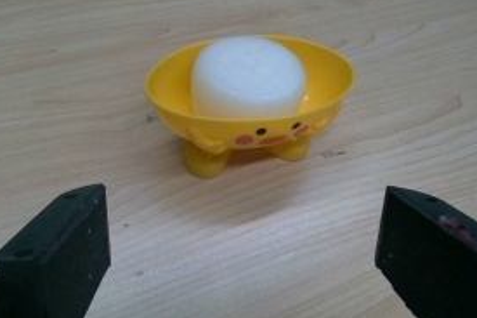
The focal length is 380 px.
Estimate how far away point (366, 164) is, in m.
0.260
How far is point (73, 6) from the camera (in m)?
0.346
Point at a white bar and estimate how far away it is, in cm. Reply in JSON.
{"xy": [247, 77], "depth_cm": 20.4}
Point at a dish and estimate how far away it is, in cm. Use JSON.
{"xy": [172, 91], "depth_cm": 22.7}
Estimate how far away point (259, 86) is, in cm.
20.1
